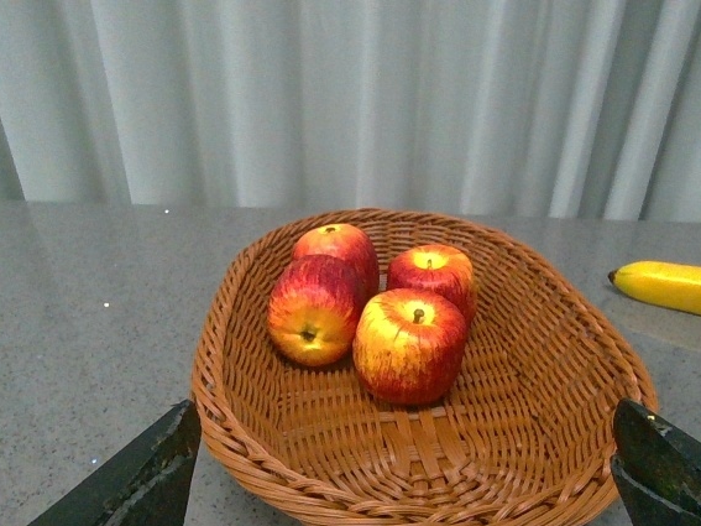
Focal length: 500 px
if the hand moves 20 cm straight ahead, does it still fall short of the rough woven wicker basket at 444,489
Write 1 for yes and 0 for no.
0

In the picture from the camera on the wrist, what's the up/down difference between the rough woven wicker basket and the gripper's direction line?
Target offset 14.0 cm down.

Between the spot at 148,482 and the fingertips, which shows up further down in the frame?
The spot at 148,482 is further down in the frame.

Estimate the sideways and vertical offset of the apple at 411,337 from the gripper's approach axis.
Move the gripper 2.3 cm to the right and 8.6 cm down.

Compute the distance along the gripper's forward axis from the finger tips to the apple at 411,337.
Approximately 15.4 cm.

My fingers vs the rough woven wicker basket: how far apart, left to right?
My estimate is 3.8 cm to the right.

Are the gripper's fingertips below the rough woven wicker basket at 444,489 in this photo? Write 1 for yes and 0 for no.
0.

